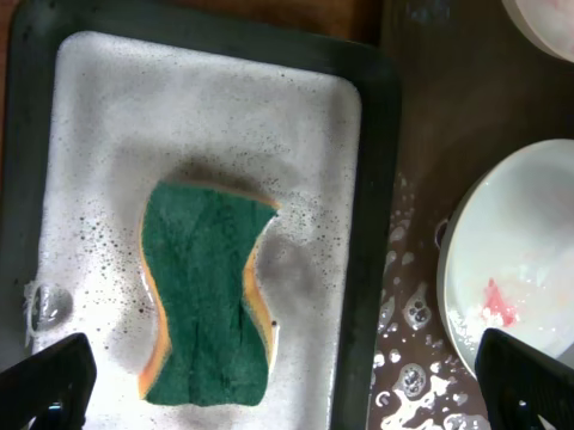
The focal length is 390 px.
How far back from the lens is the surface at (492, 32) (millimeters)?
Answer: 269
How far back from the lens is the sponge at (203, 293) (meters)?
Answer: 0.198
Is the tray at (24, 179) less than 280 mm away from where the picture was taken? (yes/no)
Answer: yes
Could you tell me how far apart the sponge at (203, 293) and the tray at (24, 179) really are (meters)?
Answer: 0.108
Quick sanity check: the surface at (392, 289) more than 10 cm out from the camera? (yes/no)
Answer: yes
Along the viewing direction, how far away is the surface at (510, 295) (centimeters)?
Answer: 28.3
